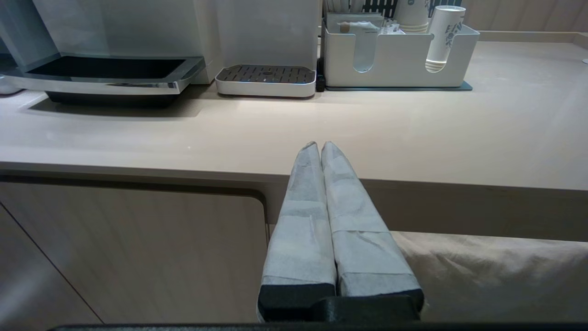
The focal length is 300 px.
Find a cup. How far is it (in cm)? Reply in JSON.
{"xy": [446, 23], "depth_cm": 52.5}
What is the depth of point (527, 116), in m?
0.50
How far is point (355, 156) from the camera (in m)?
0.40
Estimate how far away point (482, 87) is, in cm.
59.7
